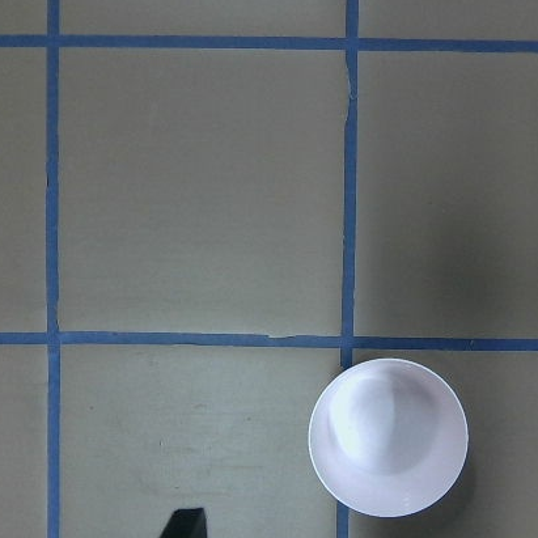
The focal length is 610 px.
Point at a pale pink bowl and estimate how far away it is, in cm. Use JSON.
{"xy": [388, 437], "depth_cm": 48.5}
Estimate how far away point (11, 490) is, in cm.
49.4
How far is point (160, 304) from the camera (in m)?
0.486
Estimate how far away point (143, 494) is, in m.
0.493
